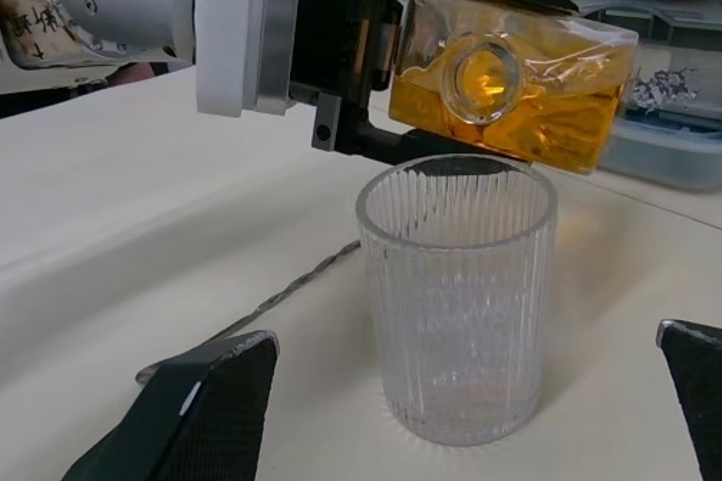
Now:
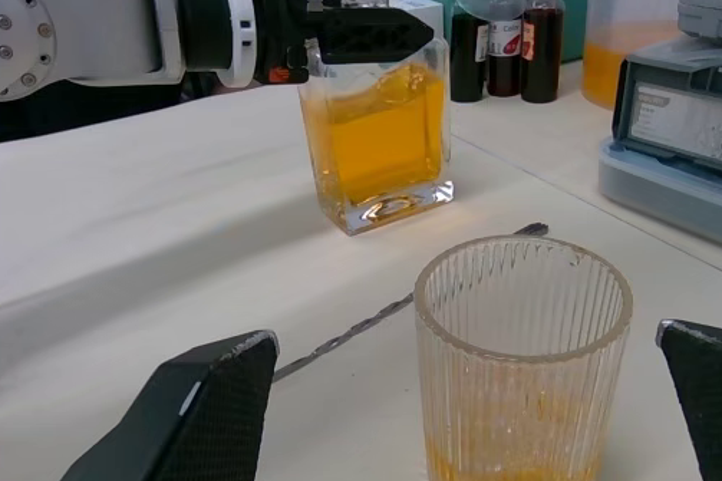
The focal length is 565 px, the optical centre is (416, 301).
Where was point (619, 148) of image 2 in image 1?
hidden
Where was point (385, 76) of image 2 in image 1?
hidden
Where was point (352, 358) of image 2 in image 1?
[296, 309]
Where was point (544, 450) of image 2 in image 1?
[494, 342]
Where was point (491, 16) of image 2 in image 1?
out of view
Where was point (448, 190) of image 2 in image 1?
hidden
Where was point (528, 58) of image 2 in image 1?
hidden
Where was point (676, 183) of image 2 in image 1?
hidden
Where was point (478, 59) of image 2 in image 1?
hidden
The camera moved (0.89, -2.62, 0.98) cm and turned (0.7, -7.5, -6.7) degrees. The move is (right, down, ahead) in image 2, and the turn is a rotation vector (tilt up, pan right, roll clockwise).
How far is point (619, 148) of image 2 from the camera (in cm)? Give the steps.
Match in image 1: hidden, so can't triangulate
Estimated depth: about 40.7 cm
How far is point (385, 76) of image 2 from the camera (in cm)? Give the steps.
Match in image 1: hidden, so can't triangulate
Estimated depth: about 34.2 cm
